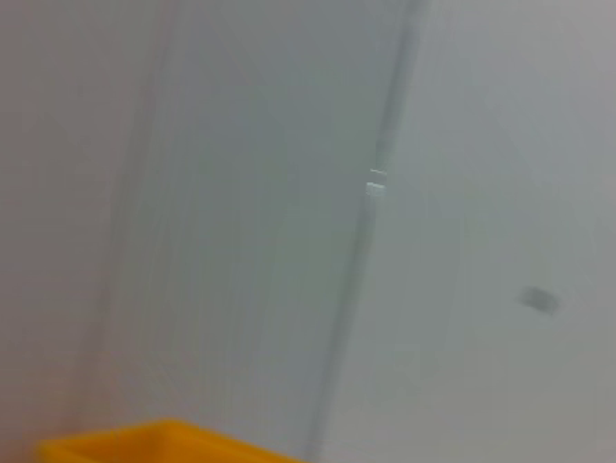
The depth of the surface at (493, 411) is 86 centimeters.
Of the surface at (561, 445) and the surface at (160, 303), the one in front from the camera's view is the surface at (160, 303).
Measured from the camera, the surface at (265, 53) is 69 centimeters away.
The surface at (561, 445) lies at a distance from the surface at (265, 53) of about 47 centimeters.
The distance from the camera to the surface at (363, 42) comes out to 83 centimeters.
